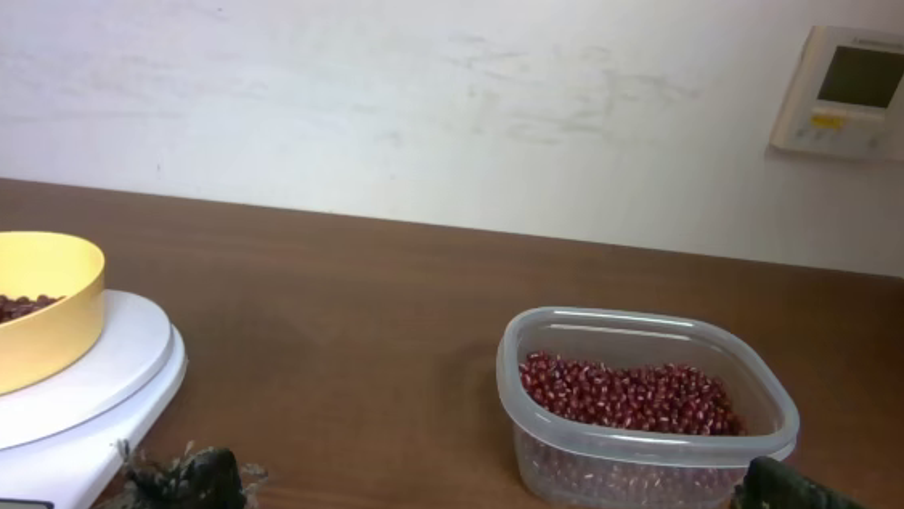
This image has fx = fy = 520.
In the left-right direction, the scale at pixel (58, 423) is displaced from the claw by 22.2 cm left.
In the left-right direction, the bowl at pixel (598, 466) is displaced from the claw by 5.1 cm right.
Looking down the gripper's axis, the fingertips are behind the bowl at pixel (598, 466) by 13.1 cm.
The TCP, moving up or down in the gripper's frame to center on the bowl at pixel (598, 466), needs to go 12.1 cm down.
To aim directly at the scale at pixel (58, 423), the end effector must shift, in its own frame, down.
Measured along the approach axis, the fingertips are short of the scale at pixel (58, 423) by 13.6 cm.
